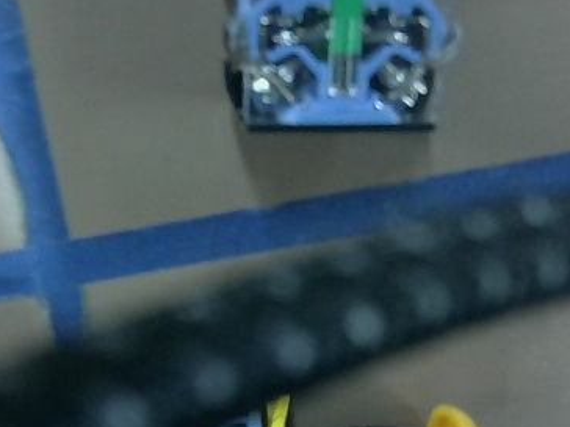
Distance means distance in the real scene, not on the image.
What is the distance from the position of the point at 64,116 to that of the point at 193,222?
0.03 m

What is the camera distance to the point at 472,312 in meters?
0.17

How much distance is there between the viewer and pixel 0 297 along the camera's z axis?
0.15 meters

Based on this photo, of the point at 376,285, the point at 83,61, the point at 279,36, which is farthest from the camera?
the point at 376,285

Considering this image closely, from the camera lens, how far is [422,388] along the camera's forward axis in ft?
0.56

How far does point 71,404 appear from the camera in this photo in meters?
0.15

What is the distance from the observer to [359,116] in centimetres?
12.2

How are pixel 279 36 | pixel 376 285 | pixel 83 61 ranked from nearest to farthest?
pixel 279 36 < pixel 83 61 < pixel 376 285

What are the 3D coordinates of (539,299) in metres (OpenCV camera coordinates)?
(0.058, 0.020, 0.168)

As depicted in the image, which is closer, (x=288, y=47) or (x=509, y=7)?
(x=288, y=47)

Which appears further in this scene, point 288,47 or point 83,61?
point 83,61

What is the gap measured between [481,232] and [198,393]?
71 mm

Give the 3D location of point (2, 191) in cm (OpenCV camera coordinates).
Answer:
(-5.7, -0.4, 14.5)

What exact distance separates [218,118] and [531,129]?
0.07 m

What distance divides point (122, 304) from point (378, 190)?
60 mm

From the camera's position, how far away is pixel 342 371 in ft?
0.54

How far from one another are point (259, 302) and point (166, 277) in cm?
2.1

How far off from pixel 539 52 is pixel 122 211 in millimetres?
93

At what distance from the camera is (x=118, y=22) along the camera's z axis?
0.459 feet

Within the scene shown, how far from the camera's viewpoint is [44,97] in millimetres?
142

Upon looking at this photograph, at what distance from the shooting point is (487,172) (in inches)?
6.24

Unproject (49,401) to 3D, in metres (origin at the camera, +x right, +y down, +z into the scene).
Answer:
(-0.049, 0.039, 0.150)

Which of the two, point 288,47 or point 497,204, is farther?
point 497,204
